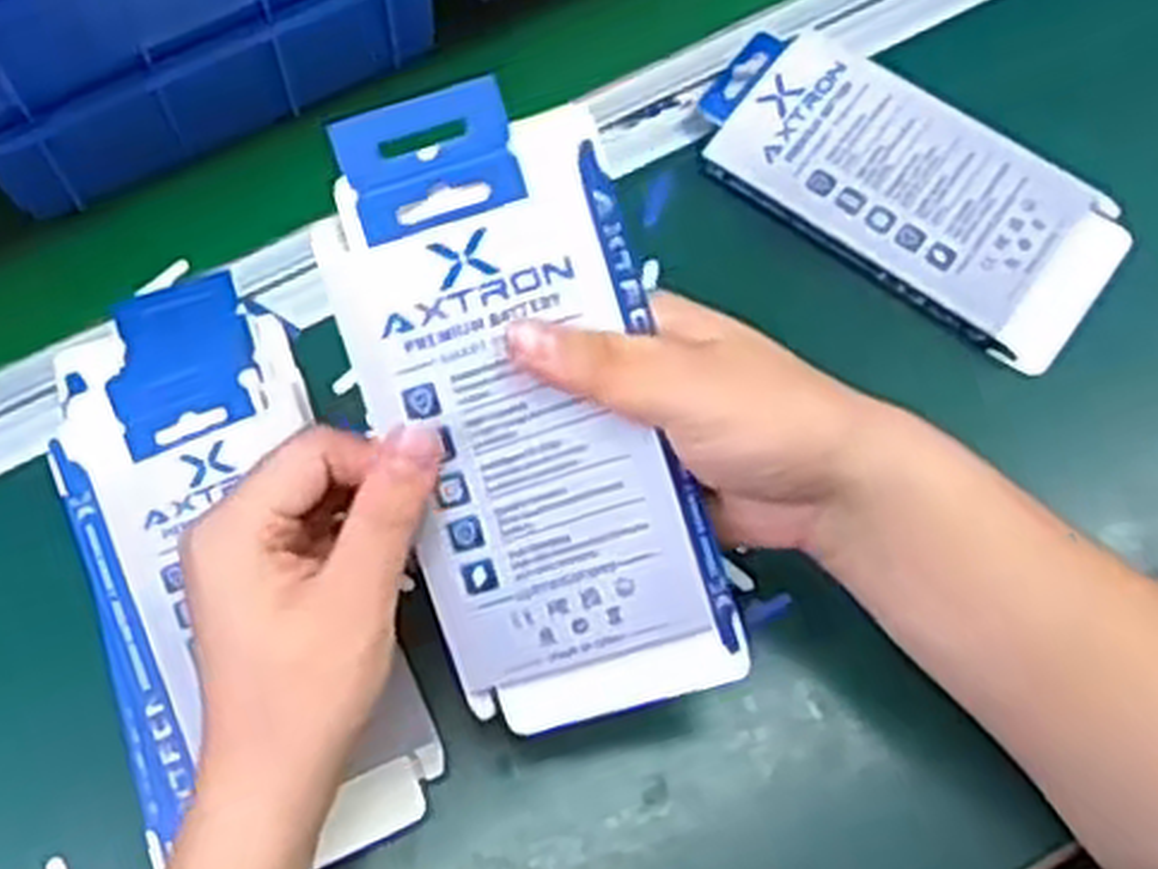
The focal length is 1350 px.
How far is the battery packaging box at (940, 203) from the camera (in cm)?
53.5
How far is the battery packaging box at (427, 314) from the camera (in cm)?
39.2
